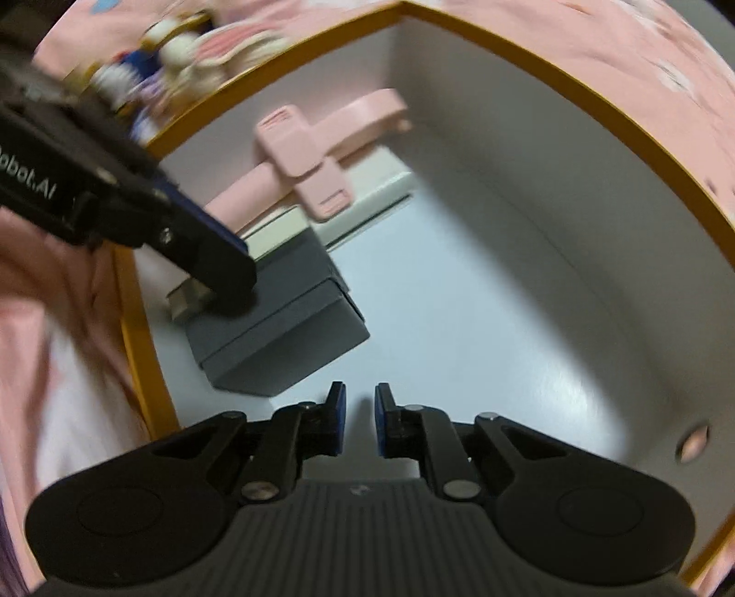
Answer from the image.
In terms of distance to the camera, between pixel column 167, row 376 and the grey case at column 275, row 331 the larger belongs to the grey case at column 275, row 331.
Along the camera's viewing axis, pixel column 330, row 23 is 10 inches out.
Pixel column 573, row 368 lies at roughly 7 inches from the camera.
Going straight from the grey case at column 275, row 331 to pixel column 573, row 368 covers 7 inches.
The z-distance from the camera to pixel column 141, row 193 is 3 inches.
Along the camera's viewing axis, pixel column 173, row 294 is 6 inches out.
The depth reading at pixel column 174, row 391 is 5 inches.
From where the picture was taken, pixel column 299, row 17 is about 10 inches away.
